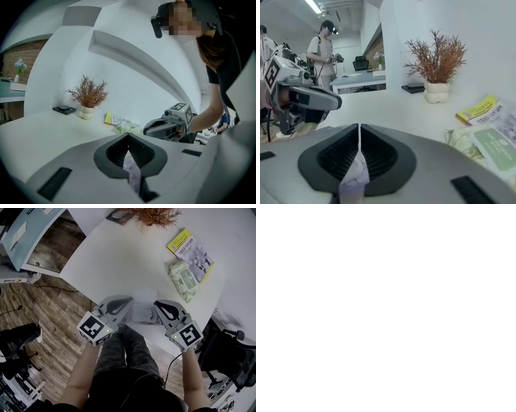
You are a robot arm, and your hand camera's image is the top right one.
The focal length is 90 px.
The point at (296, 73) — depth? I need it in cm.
Around 14.3 centimetres.
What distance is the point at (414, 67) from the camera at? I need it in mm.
Around 433 millimetres.
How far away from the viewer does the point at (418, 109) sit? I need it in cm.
Around 36.2 centimetres.
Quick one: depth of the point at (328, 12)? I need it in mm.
Around 1896 millimetres.
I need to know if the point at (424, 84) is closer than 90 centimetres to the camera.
Yes.
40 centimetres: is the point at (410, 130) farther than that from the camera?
No.
